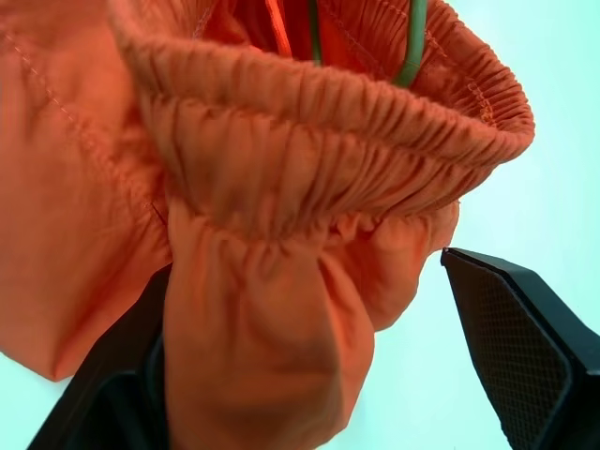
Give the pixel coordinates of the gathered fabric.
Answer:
(280,178)

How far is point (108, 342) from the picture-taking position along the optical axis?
0.060 m

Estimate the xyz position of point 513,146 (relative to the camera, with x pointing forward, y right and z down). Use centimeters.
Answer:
(7.5, 4.4, -1.6)

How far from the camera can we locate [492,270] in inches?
3.11

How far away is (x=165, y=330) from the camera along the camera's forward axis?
0.062 meters

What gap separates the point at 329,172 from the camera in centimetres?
6.1

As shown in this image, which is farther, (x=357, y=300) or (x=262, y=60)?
(x=357, y=300)

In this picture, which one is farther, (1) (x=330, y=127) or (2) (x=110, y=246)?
(2) (x=110, y=246)

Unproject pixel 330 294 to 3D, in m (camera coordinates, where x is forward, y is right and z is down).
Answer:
(0.076, 0.007, 0.014)

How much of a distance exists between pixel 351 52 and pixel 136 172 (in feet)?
0.239

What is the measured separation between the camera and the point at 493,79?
8.9 centimetres

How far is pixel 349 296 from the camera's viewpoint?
0.077 metres

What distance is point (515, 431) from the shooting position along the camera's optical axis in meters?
0.070

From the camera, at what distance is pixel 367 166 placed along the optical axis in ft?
0.207
